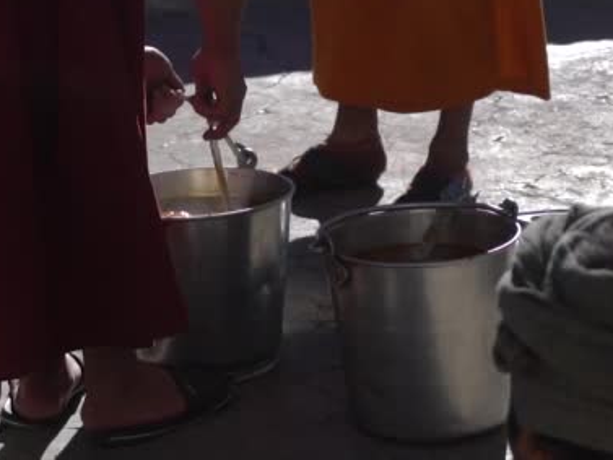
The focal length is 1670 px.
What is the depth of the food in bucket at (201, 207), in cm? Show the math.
Edge pixels: (159, 209), (244, 207)
Real size: about 15.2 cm
Size in pixels = sqrt((244 - 159)^2 + (209 - 207)^2) = 85 px
Depth = focal length * real size / size in pixels = 1670 * 15.2 / 85 = 298.6 cm
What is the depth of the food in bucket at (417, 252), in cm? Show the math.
Edge pixels: (352, 253), (482, 252)
Real size: about 20.4 cm
Size in pixels = sqrt((482 - 352)^2 + (253 - 252)^2) = 130 px
Depth = focal length * real size / size in pixels = 1670 * 20.4 / 130 = 262.1 cm
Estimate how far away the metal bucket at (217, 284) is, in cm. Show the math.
Edge pixels: (229, 167), (230, 373)
Real size: about 35.3 cm
Size in pixels = sqrt((230 - 229)^2 + (373 - 167)^2) = 206 px
Depth = focal length * real size / size in pixels = 1670 * 35.3 / 206 = 286.2 cm
